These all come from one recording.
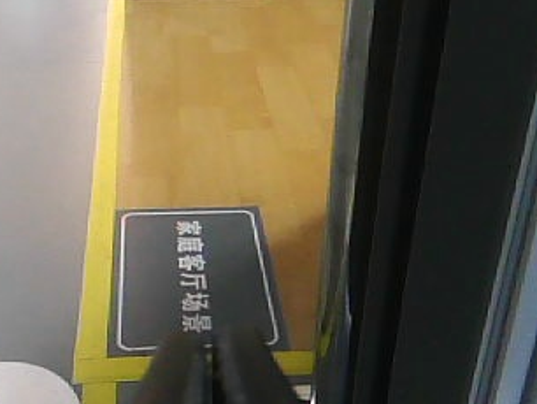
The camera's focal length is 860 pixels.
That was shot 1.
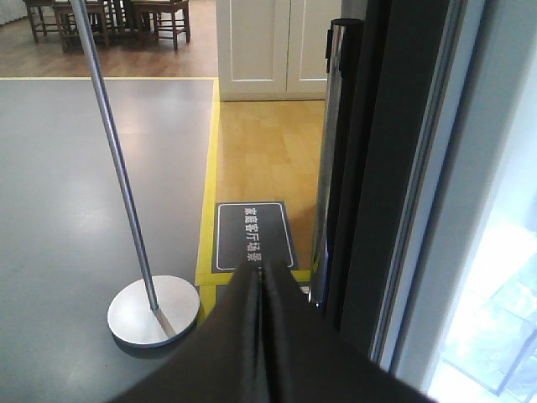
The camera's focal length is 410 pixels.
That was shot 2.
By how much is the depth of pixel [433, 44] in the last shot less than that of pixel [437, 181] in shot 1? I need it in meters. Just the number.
0.08

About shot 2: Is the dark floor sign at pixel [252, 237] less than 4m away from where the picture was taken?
Yes.

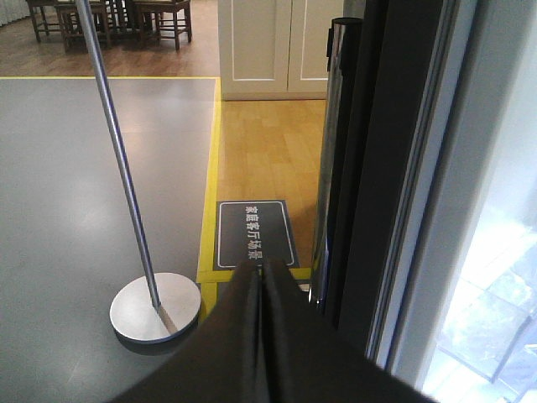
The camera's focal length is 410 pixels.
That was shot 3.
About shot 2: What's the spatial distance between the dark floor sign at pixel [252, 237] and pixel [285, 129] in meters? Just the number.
1.13

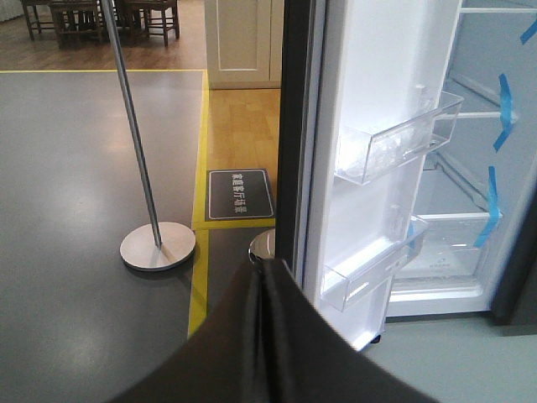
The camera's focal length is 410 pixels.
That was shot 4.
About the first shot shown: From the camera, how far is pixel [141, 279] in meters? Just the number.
1.67

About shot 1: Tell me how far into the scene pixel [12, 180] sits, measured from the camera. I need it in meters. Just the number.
1.97

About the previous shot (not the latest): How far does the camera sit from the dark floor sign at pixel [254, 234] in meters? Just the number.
1.69

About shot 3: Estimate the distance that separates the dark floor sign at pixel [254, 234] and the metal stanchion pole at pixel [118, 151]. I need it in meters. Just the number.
0.80

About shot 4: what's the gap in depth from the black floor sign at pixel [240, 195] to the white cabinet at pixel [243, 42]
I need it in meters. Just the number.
1.29

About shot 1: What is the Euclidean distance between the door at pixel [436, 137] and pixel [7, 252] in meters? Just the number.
1.54

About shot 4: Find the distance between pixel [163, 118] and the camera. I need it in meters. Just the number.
2.82

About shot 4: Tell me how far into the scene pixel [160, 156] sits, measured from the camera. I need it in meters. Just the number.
2.33

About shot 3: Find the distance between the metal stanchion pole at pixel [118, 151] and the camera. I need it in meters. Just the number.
1.01

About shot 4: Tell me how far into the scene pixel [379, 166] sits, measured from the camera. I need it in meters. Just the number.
0.65

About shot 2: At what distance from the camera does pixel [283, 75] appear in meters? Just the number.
3.05

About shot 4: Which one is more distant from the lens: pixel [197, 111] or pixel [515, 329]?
pixel [197, 111]

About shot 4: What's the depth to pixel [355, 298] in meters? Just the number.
0.80

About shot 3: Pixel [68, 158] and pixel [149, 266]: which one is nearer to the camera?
pixel [149, 266]

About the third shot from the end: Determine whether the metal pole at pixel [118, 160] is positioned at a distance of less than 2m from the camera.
Yes.

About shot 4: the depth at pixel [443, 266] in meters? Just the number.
1.24

